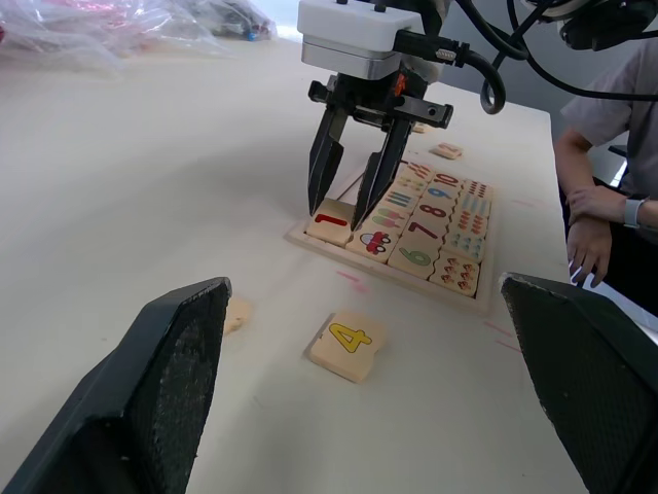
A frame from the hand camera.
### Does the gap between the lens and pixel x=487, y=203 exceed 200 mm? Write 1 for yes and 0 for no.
1

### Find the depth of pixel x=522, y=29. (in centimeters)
29.6 cm

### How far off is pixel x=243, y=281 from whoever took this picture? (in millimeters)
219 mm

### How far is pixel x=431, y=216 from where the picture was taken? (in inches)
12.3 in

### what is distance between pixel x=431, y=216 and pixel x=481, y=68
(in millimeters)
128 mm

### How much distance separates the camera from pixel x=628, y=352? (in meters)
0.062 m

